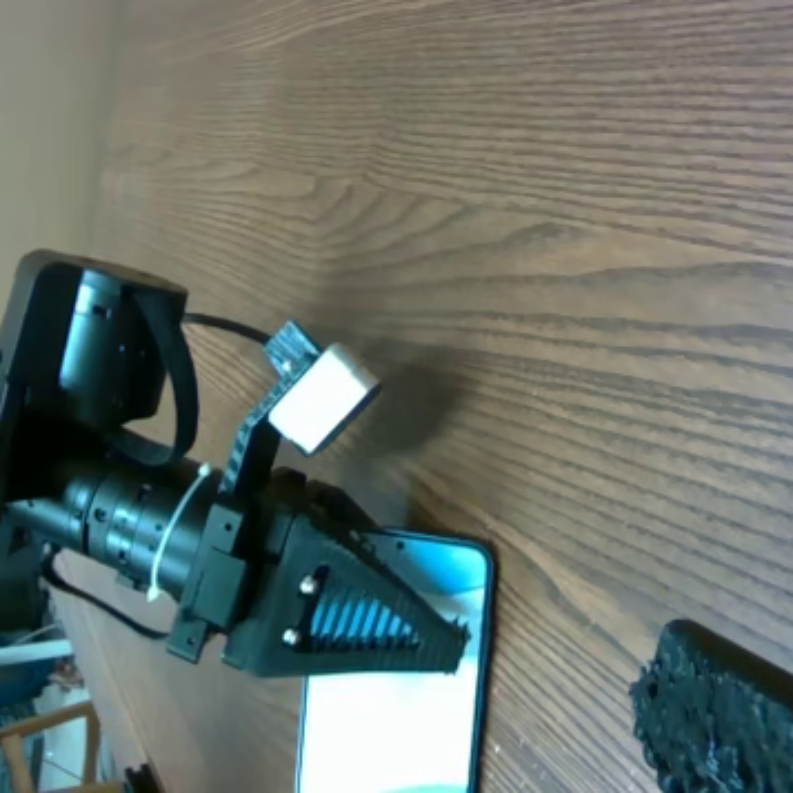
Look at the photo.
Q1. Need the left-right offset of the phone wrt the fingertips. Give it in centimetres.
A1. The side offset from the fingertips to the phone works out to 3.8 cm to the right.

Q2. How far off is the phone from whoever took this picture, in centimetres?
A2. From the lens, the phone is about 32.4 cm away.

